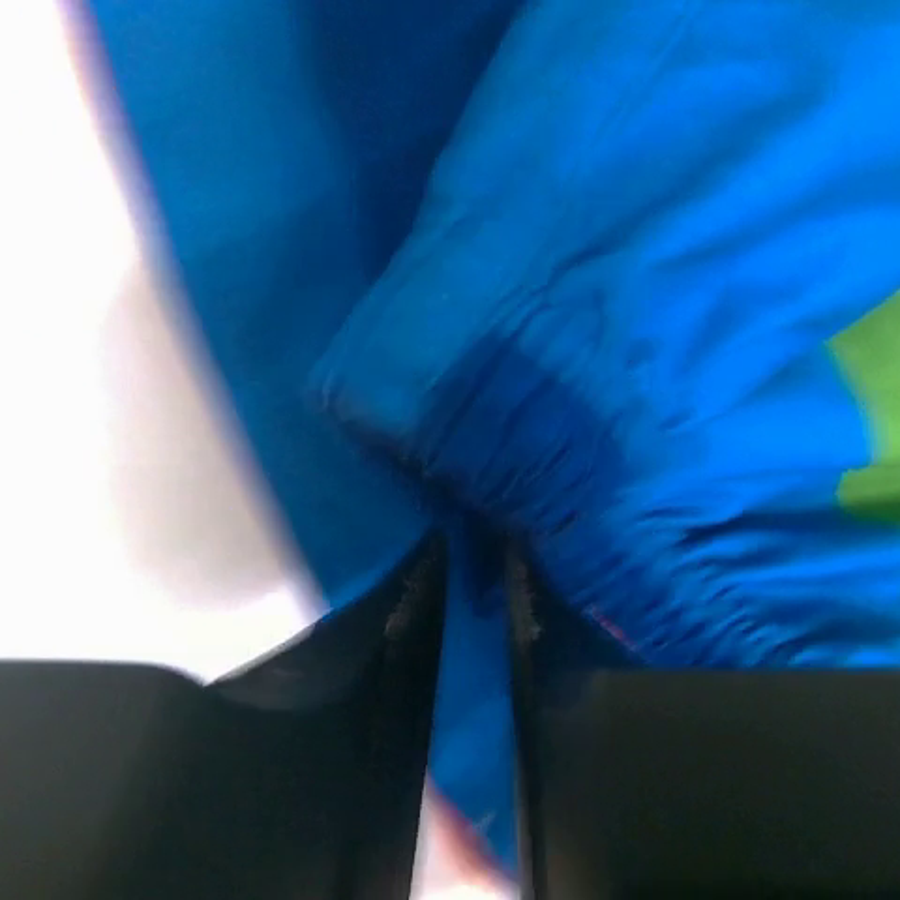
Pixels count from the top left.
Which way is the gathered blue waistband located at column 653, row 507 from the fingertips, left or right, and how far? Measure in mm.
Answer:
The side-to-side move that centers the gripper on the gathered blue waistband located at column 653, row 507 is 42 mm to the right.
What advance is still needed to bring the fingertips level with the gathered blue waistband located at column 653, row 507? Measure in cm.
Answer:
Measured along the approach axis, the fingertips are short of the gathered blue waistband located at column 653, row 507 by 2.2 cm.
